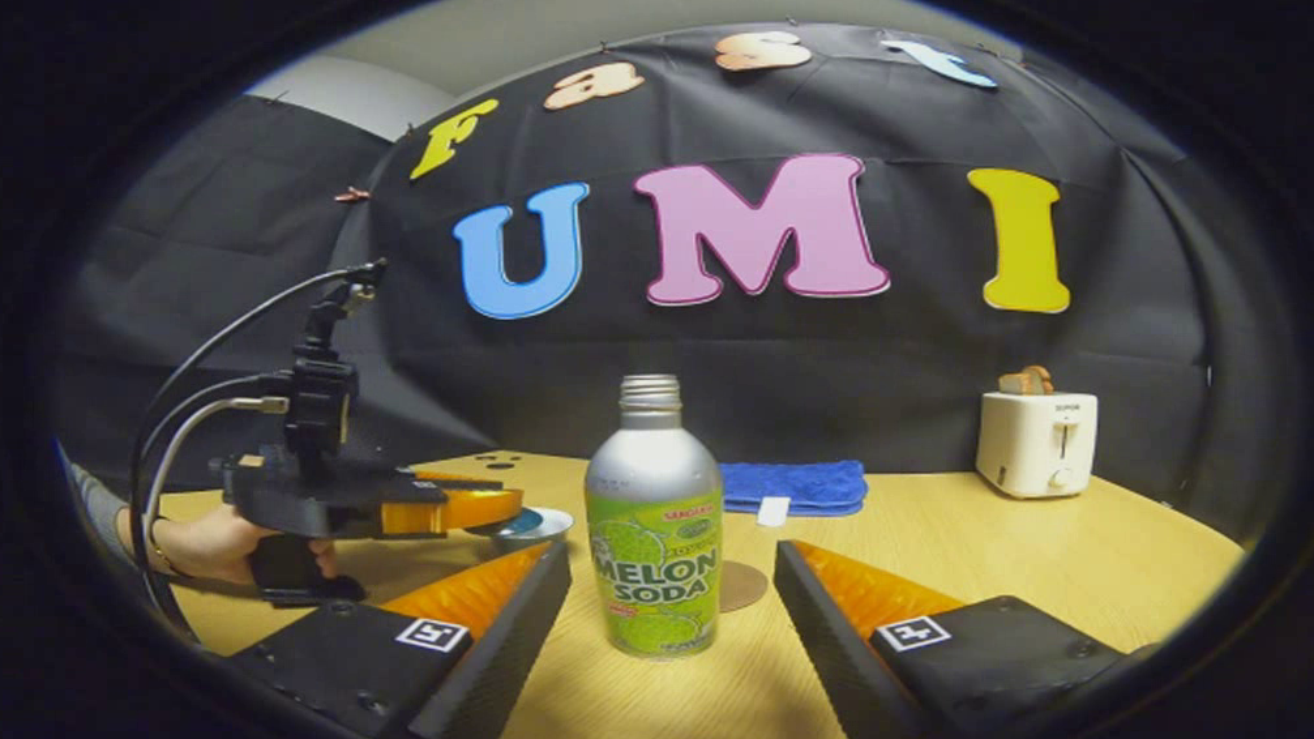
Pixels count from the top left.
<question>Depth to the coaster at (743, 586), please. Answer in a sentence.</question>
<answer>The camera is 0.268 m from the coaster at (743, 586).</answer>
<question>Give your best guess for how wide the bottle is. Answer in a sentence.</question>
<answer>My estimate is 0.063 m.</answer>
<question>In three-dimensional space, how far apart are the coaster at (743, 586) and the bottle at (650, 479)? Tell me briefly.</question>
<answer>Just about 0.164 m.</answer>
<question>How much distance separates the camera from the bottle? Tell me briefly.</question>
<answer>Around 0.168 m.</answer>
